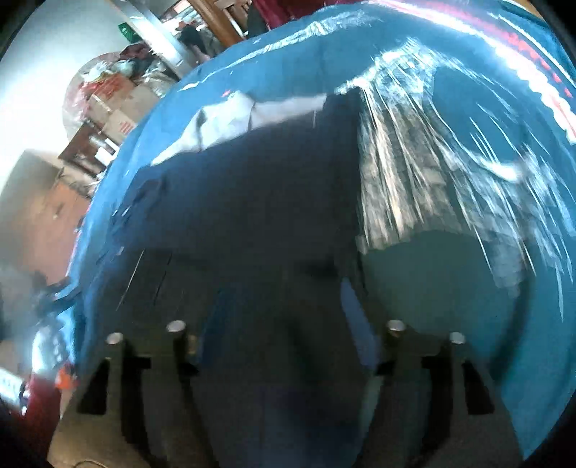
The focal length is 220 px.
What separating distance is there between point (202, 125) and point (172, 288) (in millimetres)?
306

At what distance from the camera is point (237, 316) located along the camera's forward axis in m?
0.165

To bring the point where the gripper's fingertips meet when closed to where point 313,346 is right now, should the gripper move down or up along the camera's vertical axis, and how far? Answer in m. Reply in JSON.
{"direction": "down", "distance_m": 0.041}

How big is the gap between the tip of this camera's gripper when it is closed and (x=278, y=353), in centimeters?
5.1

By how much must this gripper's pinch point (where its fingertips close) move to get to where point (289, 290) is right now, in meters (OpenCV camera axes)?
(0.003, 0.009, 0.028)

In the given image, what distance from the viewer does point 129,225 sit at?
32.8cm

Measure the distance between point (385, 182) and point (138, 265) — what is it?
316 mm

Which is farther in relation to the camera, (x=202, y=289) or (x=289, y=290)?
(x=202, y=289)

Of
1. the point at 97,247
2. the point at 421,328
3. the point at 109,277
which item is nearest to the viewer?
the point at 421,328

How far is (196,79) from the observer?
0.699 meters

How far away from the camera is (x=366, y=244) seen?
14.7 cm

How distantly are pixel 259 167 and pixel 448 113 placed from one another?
0.211 meters

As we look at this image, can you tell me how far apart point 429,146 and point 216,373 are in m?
0.259

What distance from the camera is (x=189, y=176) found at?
0.958 ft

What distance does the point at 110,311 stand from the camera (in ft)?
0.776

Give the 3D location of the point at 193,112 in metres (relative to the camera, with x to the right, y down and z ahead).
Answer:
(-0.222, -0.287, 0.457)

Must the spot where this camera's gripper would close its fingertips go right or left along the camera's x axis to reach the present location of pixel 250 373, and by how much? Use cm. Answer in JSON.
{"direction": "left", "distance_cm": 2.5}

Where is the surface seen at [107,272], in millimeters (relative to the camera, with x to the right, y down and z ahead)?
(-316, 78, 296)

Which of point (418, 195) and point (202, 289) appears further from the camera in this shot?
point (202, 289)

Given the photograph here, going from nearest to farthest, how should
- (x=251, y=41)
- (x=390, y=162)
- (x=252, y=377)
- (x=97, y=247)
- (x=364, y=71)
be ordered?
1. (x=252, y=377)
2. (x=390, y=162)
3. (x=364, y=71)
4. (x=97, y=247)
5. (x=251, y=41)

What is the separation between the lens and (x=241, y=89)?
38.7cm

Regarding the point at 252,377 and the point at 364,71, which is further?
the point at 364,71

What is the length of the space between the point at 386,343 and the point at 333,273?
0.083 m

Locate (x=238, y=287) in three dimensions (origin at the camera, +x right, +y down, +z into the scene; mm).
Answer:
(-37, 49, 177)

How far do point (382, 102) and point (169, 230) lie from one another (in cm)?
29.7

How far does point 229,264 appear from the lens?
192 mm

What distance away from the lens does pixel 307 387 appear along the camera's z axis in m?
0.115
